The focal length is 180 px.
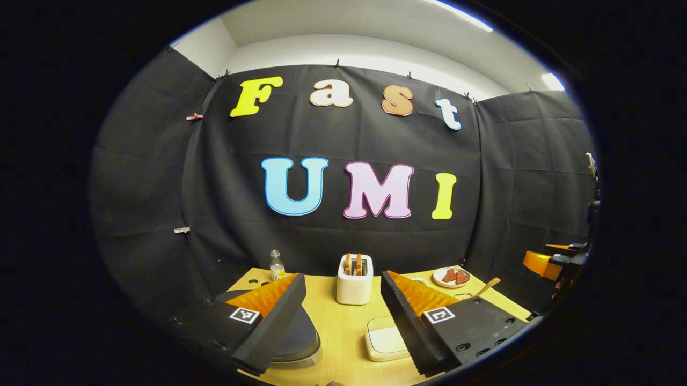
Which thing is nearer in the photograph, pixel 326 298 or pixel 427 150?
pixel 326 298

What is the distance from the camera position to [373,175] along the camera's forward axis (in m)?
0.820

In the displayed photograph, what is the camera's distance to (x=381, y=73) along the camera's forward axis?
2.632ft

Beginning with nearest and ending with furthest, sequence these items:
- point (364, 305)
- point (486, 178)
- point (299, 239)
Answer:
point (364, 305), point (299, 239), point (486, 178)

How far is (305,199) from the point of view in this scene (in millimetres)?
807

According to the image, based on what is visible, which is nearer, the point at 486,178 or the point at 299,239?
the point at 299,239

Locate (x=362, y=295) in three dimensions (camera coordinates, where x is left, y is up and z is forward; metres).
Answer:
(-0.064, -0.399, 0.516)

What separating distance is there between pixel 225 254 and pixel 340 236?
2.180 ft

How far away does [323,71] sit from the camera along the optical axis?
0.791m

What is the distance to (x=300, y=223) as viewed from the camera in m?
0.800

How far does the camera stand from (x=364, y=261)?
2.064 feet

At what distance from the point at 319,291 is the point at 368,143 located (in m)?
0.815

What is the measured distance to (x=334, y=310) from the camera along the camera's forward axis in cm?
48.9

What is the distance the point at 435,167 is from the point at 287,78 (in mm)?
1077

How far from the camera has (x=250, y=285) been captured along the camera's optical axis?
1.908 feet

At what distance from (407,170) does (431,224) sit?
35.7 centimetres

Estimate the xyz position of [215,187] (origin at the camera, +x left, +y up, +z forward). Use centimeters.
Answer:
(70.6, 5.7, 74.4)
